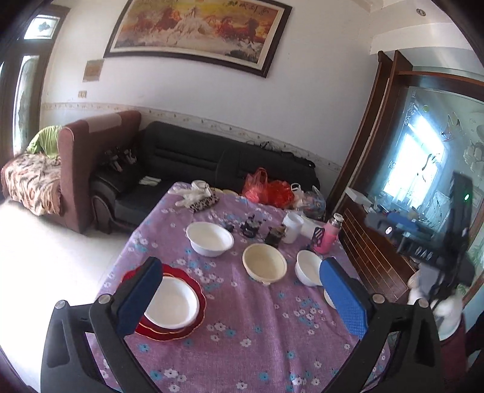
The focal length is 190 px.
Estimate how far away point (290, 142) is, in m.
1.875
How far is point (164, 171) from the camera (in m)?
1.576
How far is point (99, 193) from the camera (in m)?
1.136
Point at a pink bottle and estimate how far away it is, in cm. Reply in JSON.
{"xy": [331, 227], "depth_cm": 69.9}
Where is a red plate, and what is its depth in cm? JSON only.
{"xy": [145, 328], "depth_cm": 27.5}
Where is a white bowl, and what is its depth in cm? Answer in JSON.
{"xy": [209, 239], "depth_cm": 61.6}
